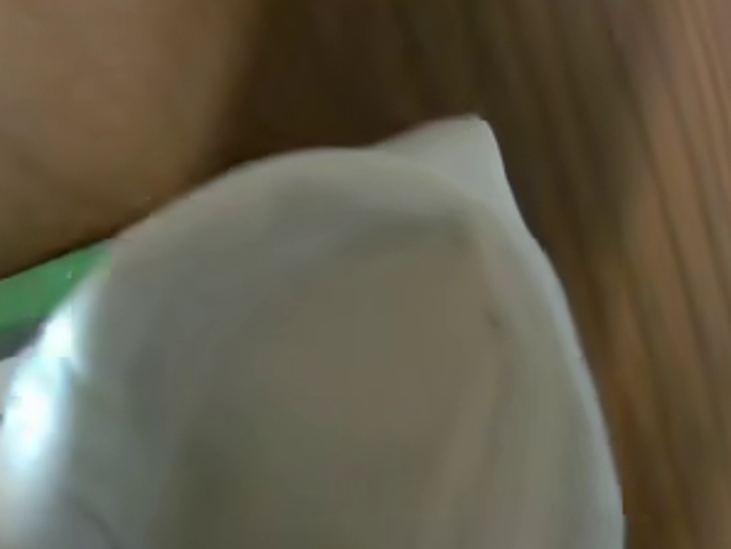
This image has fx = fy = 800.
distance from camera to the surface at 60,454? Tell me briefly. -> In camera coordinates, the surface at 60,454 has a depth of 104 mm.
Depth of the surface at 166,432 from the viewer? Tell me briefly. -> In camera coordinates, the surface at 166,432 has a depth of 116 mm.
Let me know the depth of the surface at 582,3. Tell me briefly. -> From the viewpoint of this photo, the surface at 582,3 is 176 mm away.
